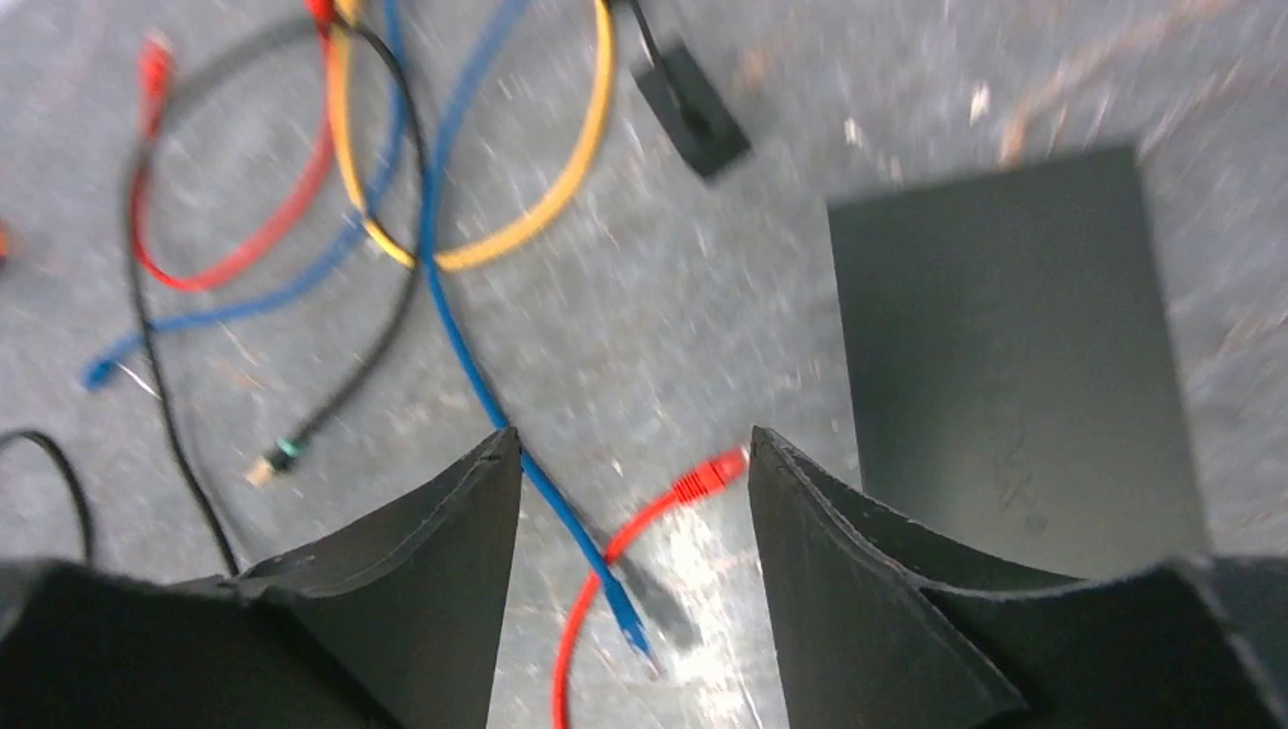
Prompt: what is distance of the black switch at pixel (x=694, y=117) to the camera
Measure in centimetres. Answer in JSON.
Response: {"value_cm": 25.5}

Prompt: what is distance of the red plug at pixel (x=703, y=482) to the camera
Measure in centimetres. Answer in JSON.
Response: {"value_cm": 28.8}

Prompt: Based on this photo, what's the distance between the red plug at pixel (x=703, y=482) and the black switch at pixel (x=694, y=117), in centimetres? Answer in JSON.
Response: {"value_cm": 15.2}

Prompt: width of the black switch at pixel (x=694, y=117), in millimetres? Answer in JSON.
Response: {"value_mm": 25}

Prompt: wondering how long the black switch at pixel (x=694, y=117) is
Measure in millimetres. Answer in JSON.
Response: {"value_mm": 52}

